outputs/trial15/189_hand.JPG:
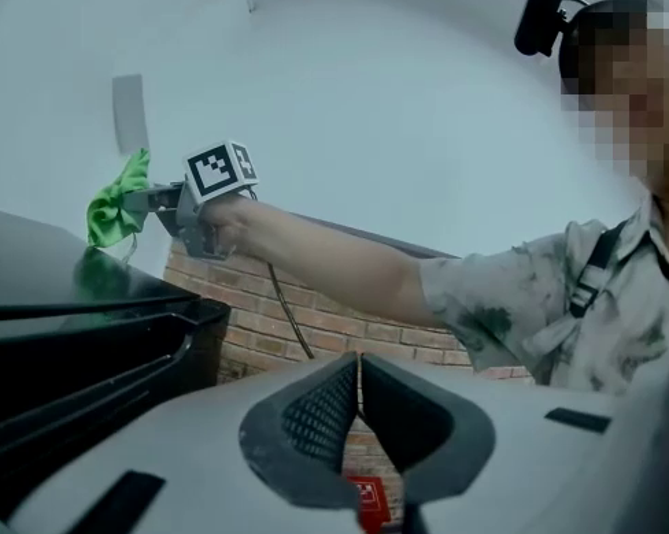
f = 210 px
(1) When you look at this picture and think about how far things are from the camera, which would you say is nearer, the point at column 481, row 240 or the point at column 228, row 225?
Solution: the point at column 228, row 225
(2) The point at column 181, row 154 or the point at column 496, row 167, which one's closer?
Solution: the point at column 181, row 154
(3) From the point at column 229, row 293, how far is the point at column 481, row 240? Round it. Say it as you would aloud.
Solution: eighty-three centimetres
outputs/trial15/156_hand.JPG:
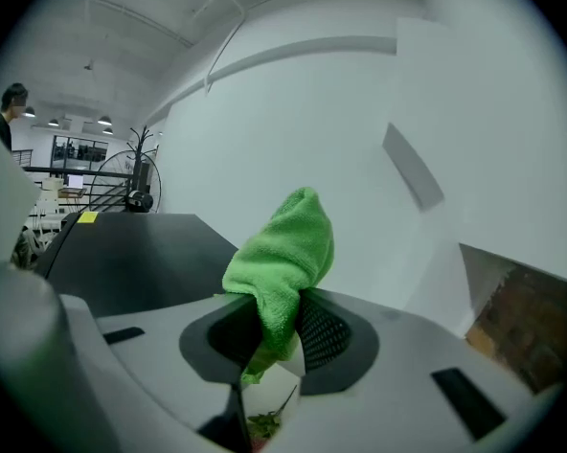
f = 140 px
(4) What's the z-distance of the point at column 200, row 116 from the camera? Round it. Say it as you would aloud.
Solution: eighty-two centimetres
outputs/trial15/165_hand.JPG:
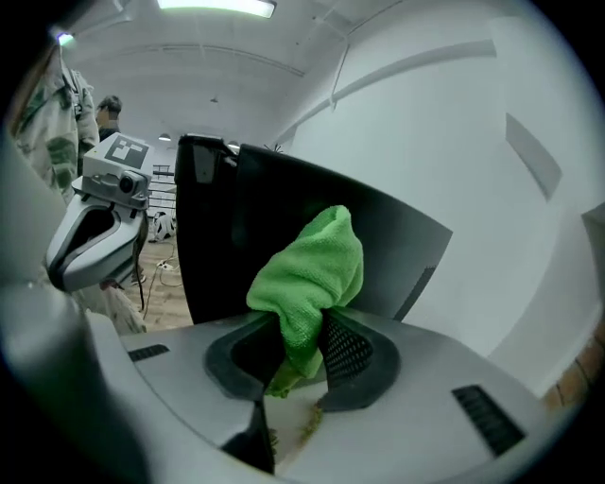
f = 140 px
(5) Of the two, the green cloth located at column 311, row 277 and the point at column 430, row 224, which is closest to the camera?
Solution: the green cloth located at column 311, row 277
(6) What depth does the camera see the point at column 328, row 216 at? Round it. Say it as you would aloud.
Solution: ten centimetres
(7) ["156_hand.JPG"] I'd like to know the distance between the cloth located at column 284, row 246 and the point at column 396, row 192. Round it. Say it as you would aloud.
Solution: forty-four centimetres
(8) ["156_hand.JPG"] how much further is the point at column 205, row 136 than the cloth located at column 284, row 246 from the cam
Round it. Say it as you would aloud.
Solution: sixty-eight centimetres
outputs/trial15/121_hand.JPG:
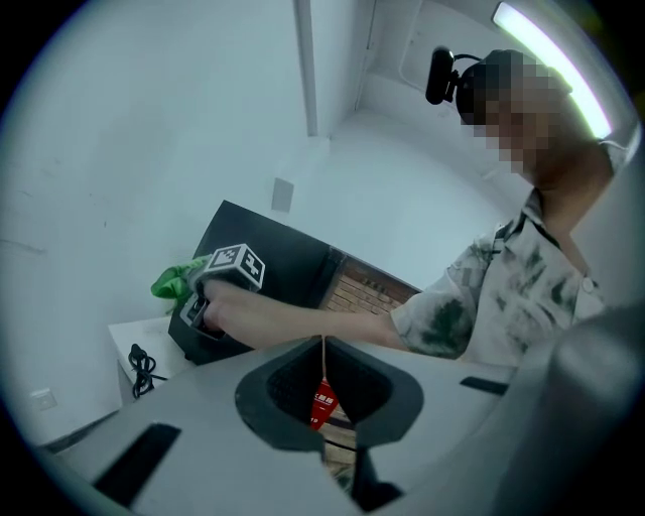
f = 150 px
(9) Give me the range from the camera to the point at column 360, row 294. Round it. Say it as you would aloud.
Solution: one hundred seventeen centimetres
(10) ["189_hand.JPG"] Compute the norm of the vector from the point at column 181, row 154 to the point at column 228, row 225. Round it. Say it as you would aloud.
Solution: forty-six centimetres
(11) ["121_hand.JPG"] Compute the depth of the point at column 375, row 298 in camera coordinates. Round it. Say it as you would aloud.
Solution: one hundred sixteen centimetres
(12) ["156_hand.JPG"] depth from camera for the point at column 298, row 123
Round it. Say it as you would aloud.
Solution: forty-nine centimetres
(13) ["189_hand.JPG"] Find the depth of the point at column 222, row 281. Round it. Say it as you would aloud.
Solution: sixty-four centimetres
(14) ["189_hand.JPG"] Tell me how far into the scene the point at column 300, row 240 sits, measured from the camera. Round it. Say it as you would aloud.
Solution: twenty-seven centimetres
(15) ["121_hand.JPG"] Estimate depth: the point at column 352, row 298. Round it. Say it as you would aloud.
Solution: one hundred sixteen centimetres
